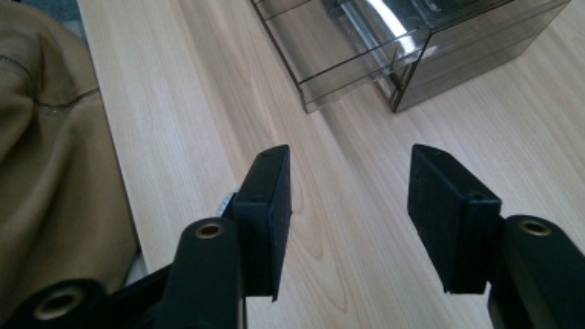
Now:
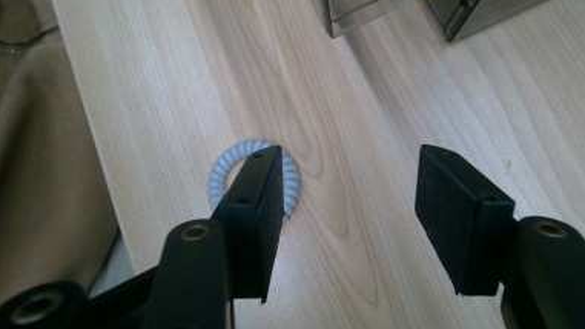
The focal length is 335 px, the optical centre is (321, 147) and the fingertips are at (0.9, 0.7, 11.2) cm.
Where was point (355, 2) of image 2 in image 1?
[328, 88]
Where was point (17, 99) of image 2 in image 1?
[65, 144]
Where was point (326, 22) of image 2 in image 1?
[302, 104]
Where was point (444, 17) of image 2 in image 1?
[389, 95]
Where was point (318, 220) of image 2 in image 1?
[300, 245]
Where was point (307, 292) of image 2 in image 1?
[292, 303]
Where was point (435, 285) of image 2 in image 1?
[390, 294]
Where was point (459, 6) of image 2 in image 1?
[396, 90]
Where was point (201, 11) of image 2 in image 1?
[212, 91]
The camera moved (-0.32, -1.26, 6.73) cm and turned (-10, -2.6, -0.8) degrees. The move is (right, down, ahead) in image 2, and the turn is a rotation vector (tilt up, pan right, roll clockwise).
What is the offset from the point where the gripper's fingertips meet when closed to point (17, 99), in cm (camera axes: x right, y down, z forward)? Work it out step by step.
Match in image 1: (65, 144)
Lens distortion: small
Corrected for the turn = (65, 144) rotated by (10, 2.6, 0.8) degrees = (85, 82)
Shift in x = 85 - 17 = 68 px
Pixels from centre = 85 - 321 = -236 px
Depth = (focal length × move right - pixels from centre × move ahead) / shift = (335 × (-0.32) - (-236) × 6.73) / 68 = (-107.2 - (-1588.28)) / 68 = 1481.08 / 68 = 21.8 cm
Right of the camera ≈ -20.0 cm
Down from the camera ≈ -3.2 cm
Offset = (right, down, depth) - fingertips = (-20.0, -3.2, 21.8) - (0.9, 0.7, 11.2) = (-20.9, -3.9, 10.6) cm
Between the fingers? no
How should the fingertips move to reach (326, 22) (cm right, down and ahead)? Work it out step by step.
Match in image 1: (302, 104)
Lens distortion: small
Corrected for the turn = (302, 104) rotated by (10, 2.6, 0.8) degrees = (318, 43)
Shift in y = 43 - 22 = 21 px
Pixels from centre = 43 - 147 = -104 px
Depth = (focal length × move down - pixels from centre × move ahead) / shift = (335 × (-1.26) - (-104) × 6.73) / 21 = (-422.1 - (-699.92)) / 21 = 277.82 / 21 = 13.2 cm
Right of the camera = (x - centre x) × depth / focal length = (326 - 321) × 13.2 / 335 = 0.2 cm
Down from the camera = (y - centre y) × depth / focal length = (22 - 147) × 13.2 / 335 = -4.9 cm
Offset = (right, down, depth) - fingertips = (0.2, -4.9, 13.2) - (0.9, 0.7, 11.2) = (-0.7, -5.6, 2.0) cm
Between the fingers? no
